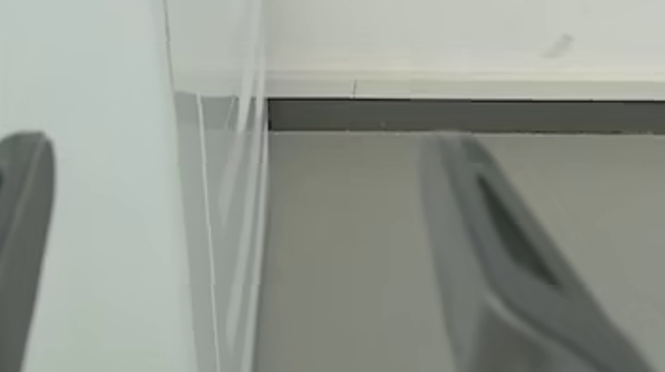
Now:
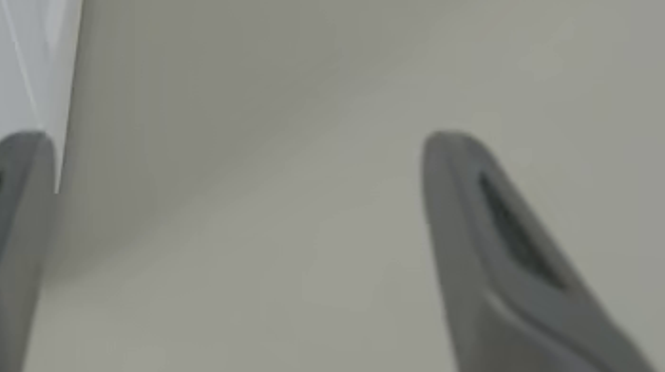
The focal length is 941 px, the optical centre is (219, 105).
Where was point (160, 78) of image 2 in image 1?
out of view
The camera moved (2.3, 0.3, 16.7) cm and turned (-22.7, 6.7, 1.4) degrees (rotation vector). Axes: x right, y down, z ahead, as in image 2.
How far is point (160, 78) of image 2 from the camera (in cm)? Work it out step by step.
In image 1: out of view, so can't triangulate
Estimated depth ≈ 56.1 cm
